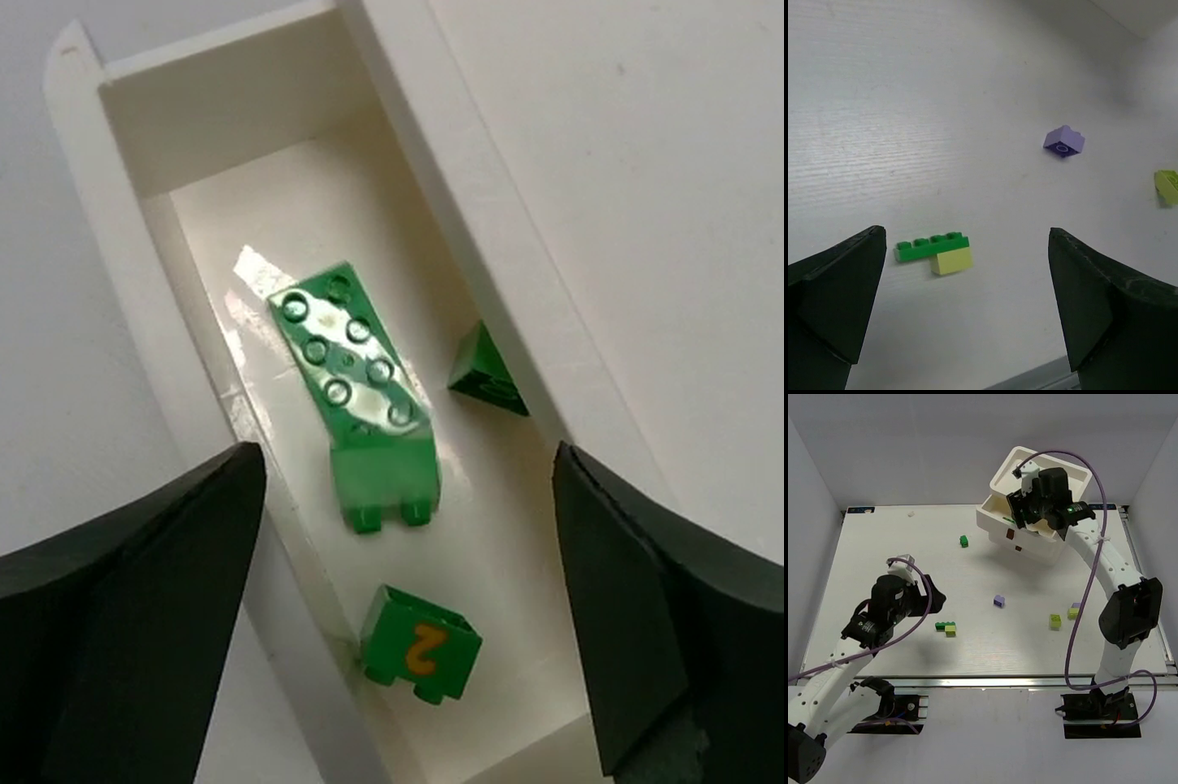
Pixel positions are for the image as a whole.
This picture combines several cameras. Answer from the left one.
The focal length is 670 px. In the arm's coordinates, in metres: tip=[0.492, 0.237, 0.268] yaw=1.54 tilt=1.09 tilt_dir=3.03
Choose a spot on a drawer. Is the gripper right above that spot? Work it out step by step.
Drawer: pixel (147, 291)
Where the gripper would land: (384, 478)
Error right in the picture ≈ -0.064 m
Error up in the picture ≈ 0.042 m
Picture right, in the arm's axes = (cos(yaw), sin(yaw)) = (cos(1.54), sin(1.54)) = (0.031, 1.000)
Picture up, in the arm's axes = (-sin(yaw), cos(yaw)) = (-1.000, 0.031)
Move = error right × picture right + error up × picture up = -0.064 × (0.031, 1.000) + 0.042 × (-1.000, 0.031) = (-0.044, -0.063) m
New position = tip + move = (0.492, 0.237) + (-0.044, -0.063) = (0.448, 0.174) m
Distance to move = √((-0.044)² + (-0.063)²) = 0.077 m
Lined up (within 0.02 m)? 0.077 ≥ 0.02, so no
